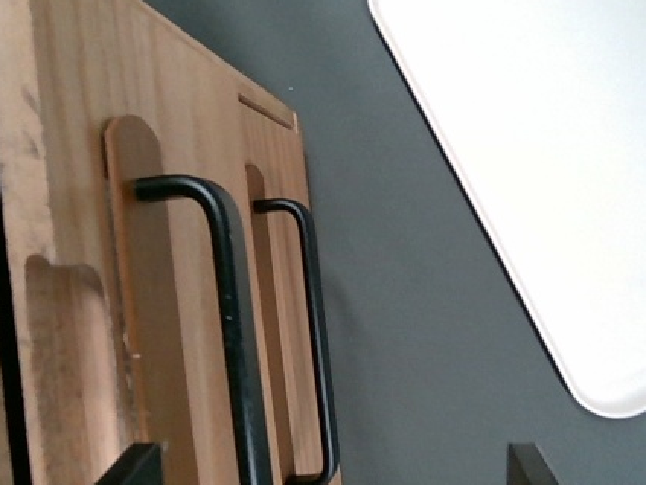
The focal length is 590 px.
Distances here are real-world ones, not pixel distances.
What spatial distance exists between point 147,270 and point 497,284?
301mm

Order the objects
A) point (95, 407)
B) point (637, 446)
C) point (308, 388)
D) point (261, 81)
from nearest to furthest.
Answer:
point (95, 407) → point (308, 388) → point (637, 446) → point (261, 81)

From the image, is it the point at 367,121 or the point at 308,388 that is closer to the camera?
the point at 308,388

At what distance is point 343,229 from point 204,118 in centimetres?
20.3

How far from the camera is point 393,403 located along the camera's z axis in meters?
0.45

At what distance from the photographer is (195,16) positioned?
491 millimetres

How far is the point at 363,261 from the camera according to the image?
459mm

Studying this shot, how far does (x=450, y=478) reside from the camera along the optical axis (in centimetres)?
44.3

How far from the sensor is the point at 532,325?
427 millimetres

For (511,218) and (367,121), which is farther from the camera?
(367,121)

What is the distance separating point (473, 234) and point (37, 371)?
1.107 feet

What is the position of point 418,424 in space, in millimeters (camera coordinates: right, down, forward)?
(74, 142, 449)

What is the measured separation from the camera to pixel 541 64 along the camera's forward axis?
42.2 centimetres

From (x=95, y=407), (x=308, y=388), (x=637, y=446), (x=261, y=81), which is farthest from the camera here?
(x=261, y=81)

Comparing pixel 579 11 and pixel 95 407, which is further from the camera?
pixel 579 11

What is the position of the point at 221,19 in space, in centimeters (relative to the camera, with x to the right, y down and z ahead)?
(-8.2, -18.2, 48.6)

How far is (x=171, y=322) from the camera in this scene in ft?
0.69

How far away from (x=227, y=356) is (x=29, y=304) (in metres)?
0.07

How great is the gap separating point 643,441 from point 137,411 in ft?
1.24

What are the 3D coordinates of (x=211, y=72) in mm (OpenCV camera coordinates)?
(-55, -85, 299)

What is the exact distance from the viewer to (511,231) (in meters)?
0.43

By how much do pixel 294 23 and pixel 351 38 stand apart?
0.158ft

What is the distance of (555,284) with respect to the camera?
1.381ft
